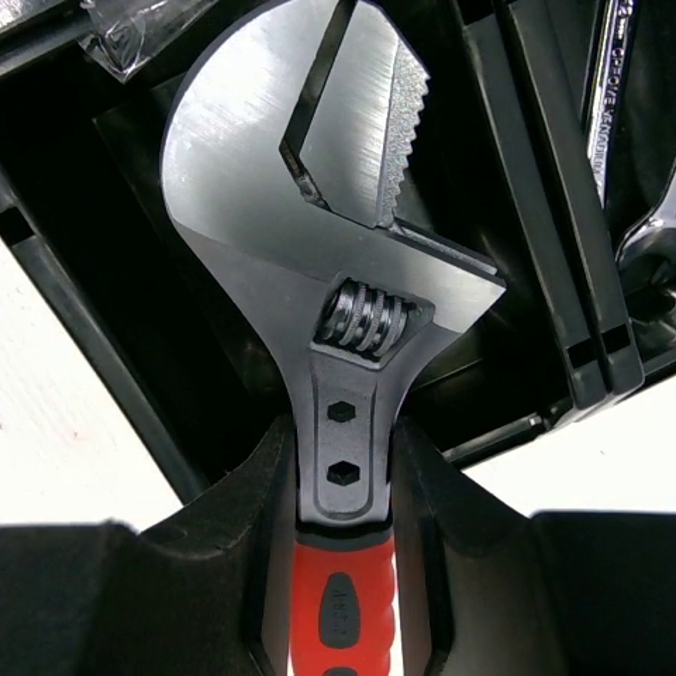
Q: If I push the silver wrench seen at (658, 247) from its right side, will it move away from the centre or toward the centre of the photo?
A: Toward the centre.
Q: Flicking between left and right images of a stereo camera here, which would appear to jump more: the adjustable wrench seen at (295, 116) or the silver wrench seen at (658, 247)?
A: The adjustable wrench.
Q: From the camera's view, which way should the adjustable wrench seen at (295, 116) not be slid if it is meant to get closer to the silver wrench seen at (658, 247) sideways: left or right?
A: Left.
